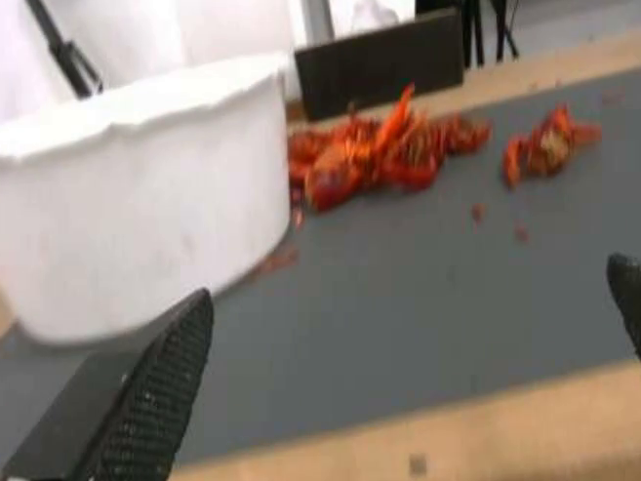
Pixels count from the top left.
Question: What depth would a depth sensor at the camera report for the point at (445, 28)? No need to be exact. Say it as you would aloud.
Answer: sixty-three centimetres

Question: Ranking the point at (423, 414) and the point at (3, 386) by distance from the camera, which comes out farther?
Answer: the point at (3, 386)

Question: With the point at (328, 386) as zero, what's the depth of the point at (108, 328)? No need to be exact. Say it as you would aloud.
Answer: eight centimetres

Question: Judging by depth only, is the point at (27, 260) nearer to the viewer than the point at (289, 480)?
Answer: no

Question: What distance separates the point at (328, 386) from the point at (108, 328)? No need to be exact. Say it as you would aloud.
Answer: fourteen centimetres

